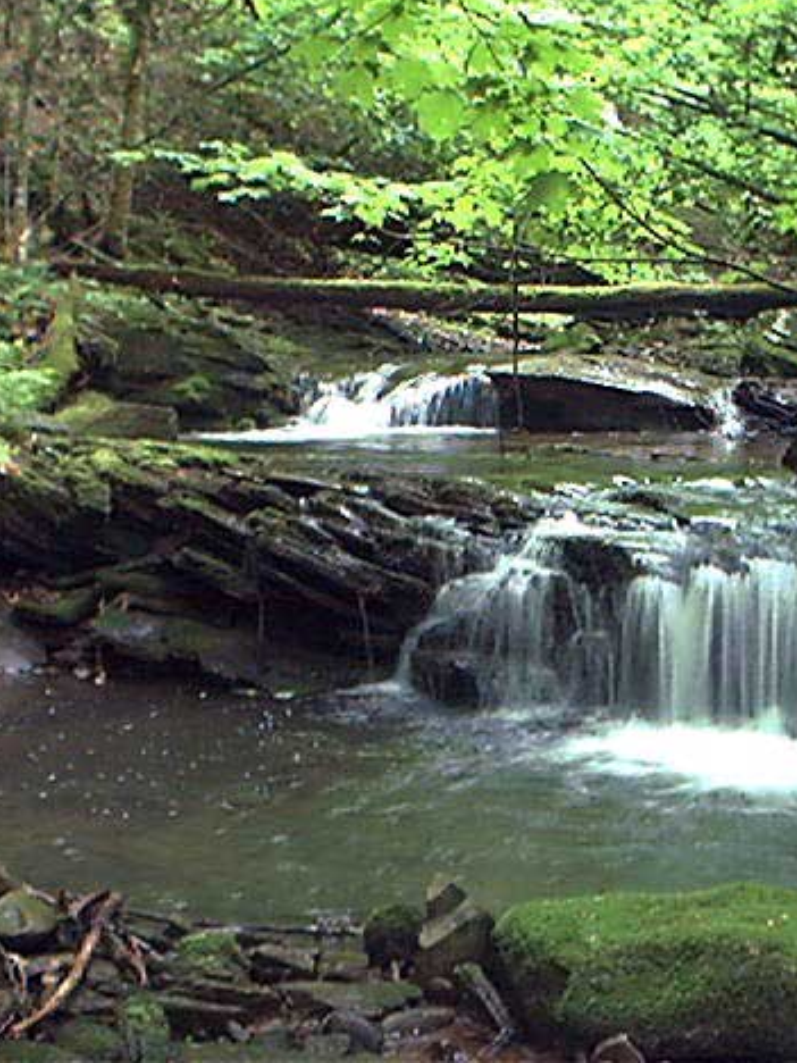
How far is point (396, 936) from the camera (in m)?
5.180
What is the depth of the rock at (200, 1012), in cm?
442.6
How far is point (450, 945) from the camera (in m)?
4.996
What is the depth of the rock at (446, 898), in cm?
518.0
